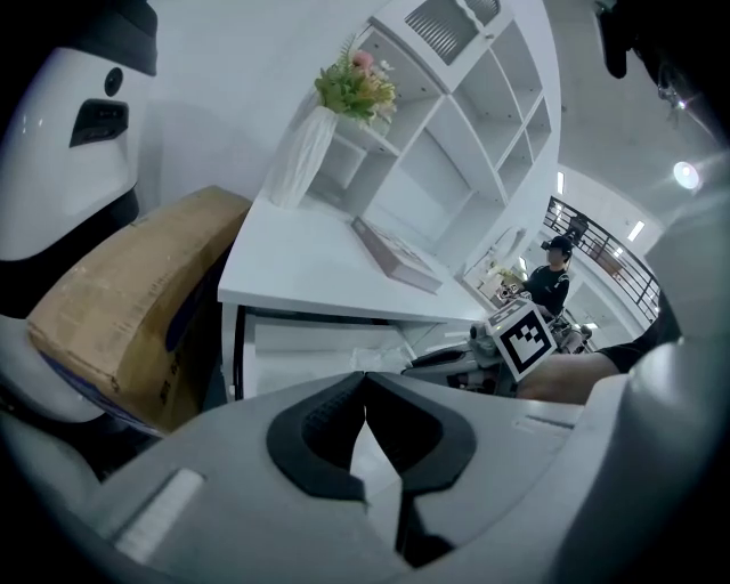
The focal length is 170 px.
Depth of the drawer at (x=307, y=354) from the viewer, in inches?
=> 13
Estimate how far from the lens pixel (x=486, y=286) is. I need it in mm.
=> 1488
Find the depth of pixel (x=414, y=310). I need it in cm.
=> 27
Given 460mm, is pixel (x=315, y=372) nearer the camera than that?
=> Yep.
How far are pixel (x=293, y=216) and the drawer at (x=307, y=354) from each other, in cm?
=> 28
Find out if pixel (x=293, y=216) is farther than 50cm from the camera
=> Nope.
